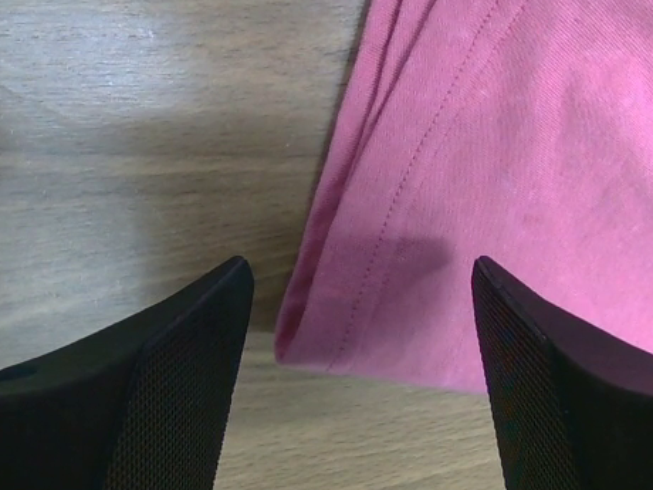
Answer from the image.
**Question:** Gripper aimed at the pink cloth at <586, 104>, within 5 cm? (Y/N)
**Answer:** N

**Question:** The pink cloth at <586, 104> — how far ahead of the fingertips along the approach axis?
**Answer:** Depth-wise, along the approach, the pink cloth at <586, 104> lies in front of the fingers by 0.043 m.

